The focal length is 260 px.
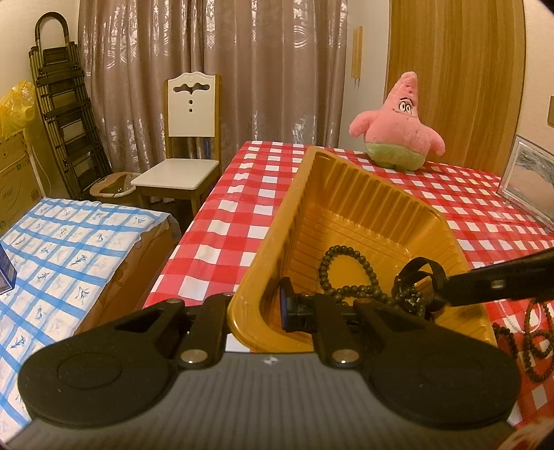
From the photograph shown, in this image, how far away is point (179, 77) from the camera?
1303 millimetres

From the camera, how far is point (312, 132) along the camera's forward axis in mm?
1450

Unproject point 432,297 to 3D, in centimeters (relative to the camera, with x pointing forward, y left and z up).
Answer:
(20.0, -15.3, -7.4)

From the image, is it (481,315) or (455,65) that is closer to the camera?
(481,315)

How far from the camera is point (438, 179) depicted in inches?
21.06

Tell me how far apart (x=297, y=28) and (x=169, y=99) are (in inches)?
33.95

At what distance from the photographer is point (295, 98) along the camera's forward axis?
1371 mm

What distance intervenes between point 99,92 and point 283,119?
55.42 inches

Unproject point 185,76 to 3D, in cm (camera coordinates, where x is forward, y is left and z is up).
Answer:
(130.0, 50.0, 84.0)

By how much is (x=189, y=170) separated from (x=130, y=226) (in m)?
0.65

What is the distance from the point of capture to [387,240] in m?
0.33

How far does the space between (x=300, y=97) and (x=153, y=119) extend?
38.42 inches

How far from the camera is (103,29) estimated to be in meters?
1.16

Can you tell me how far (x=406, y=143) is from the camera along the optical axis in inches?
19.75

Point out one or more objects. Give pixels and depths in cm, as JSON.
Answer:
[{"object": "pink plush star", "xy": [398, 131], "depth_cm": 50.0}, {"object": "red checked tablecloth", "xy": [242, 193], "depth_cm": 43.2}, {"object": "golden plastic tray", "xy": [346, 193], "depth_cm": 31.9}, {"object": "white chair", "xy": [187, 138], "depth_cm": 153.5}]

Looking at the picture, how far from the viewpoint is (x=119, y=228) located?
31.04 inches

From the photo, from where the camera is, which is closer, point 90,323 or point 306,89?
point 90,323

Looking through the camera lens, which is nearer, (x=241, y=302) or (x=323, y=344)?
(x=323, y=344)
